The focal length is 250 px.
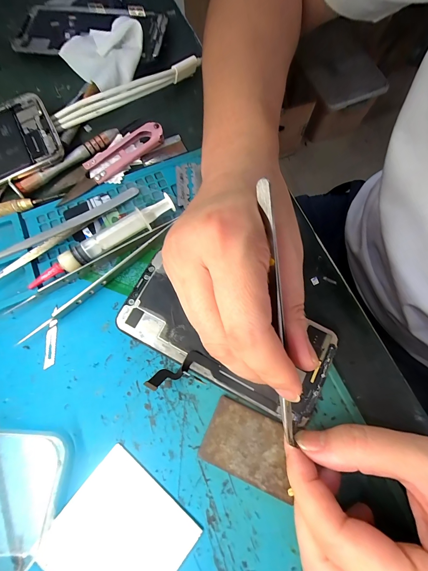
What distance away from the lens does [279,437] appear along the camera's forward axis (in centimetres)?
15.1

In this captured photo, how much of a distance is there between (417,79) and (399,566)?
0.317 m

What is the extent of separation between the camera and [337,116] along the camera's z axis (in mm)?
1046

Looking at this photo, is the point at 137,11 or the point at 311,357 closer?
the point at 311,357

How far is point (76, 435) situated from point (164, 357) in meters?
0.068

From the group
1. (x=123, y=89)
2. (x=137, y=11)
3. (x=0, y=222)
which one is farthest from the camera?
(x=137, y=11)

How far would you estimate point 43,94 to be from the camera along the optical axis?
0.231 metres

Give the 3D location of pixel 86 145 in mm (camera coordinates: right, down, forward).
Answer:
(-102, -112, 202)

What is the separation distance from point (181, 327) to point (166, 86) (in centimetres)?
21.2

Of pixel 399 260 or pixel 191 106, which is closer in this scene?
pixel 191 106

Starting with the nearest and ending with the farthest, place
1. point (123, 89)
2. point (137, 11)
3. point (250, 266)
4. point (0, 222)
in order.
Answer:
point (250, 266) → point (0, 222) → point (123, 89) → point (137, 11)

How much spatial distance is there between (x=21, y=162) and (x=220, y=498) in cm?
26.5

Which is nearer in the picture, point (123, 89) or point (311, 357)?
point (311, 357)

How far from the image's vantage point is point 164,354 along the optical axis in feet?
0.543

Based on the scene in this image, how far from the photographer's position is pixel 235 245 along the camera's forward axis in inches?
4.00

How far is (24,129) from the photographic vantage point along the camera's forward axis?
20.1cm

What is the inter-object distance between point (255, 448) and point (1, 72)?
1.248 feet

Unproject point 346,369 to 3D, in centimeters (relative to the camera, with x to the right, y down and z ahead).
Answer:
(8.8, 5.6, 16.7)

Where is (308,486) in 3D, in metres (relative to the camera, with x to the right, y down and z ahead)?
(0.046, 0.099, 0.123)

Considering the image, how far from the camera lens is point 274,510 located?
14.3cm

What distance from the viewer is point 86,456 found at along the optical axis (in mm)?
149

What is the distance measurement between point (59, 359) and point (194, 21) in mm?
346

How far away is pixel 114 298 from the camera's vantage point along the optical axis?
17.6cm
